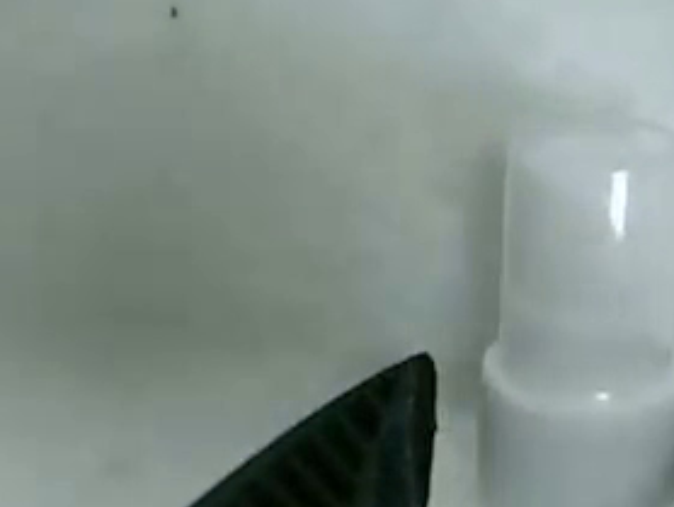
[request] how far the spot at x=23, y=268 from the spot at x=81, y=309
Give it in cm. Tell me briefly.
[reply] The 3D distance between the spot at x=23, y=268 and the spot at x=81, y=309 comes to 0.9cm.
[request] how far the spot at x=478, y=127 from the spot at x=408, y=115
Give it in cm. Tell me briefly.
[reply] The 3D distance between the spot at x=478, y=127 and the spot at x=408, y=115 comes to 0.9cm.
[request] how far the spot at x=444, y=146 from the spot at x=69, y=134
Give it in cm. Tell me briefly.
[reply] The 3D distance between the spot at x=444, y=146 and the spot at x=69, y=134 comes to 4.9cm.
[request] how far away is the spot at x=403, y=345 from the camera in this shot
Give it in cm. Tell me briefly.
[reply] Relative to the camera, the spot at x=403, y=345 sits at a depth of 15.7cm.
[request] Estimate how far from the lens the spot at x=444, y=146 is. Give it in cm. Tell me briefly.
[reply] The estimated depth of the spot at x=444, y=146 from the camera is 14.4cm.
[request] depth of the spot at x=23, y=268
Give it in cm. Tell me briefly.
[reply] Along the camera's viewing axis, the spot at x=23, y=268 is 16.2cm out.
